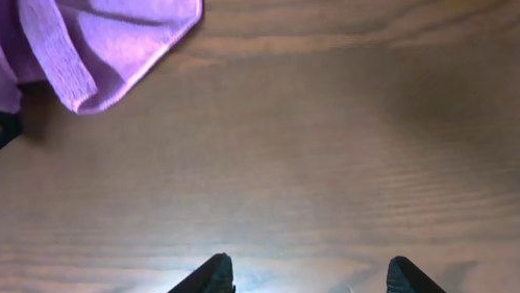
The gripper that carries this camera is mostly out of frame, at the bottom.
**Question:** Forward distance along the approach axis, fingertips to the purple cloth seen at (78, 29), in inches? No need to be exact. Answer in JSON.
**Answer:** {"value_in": 9}

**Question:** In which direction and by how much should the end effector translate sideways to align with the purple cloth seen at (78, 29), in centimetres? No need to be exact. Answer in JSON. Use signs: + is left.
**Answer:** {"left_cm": 20}

